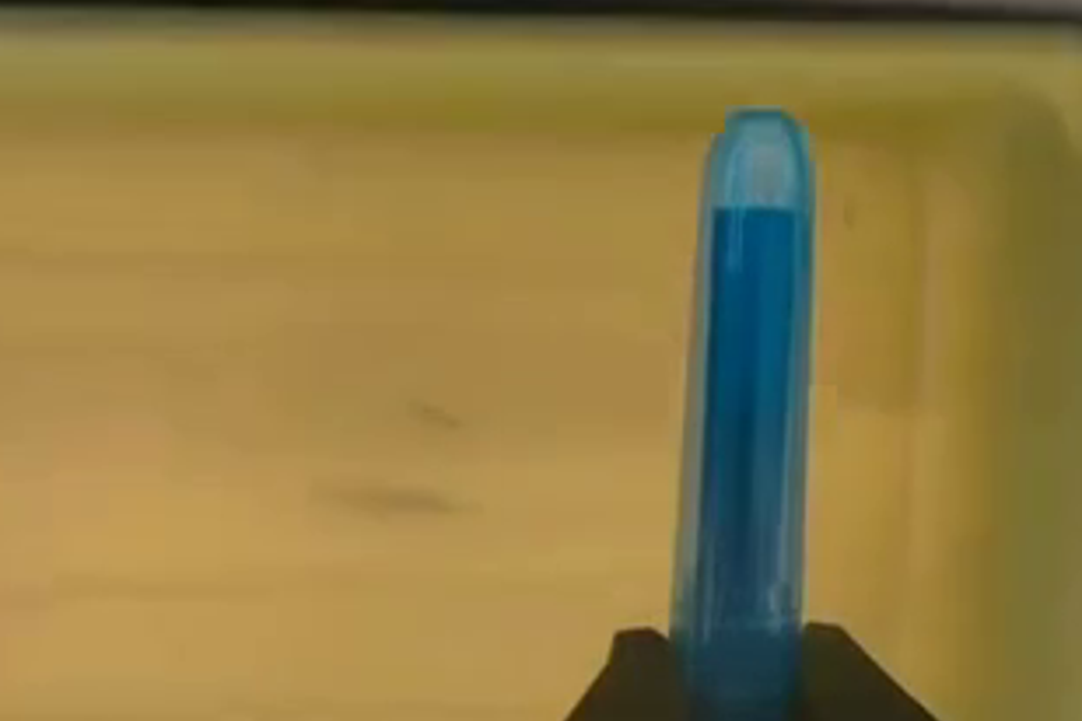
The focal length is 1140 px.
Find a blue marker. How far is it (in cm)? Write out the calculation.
Position in the image: (733, 628)
Opposite edges: (677, 592), (800, 596)
Size in the image = √((800 - 677)² + (596 - 592)²) = 123 px
True size ≈ 1.1 cm
Distance = focal length × true size / size in the image = 1140 × 1.1 / 123 = 10.2 cm
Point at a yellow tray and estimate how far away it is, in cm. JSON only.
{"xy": [89, 355], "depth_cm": 22.5}
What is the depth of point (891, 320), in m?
0.246
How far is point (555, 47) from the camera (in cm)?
16.7
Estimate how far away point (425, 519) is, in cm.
24.3
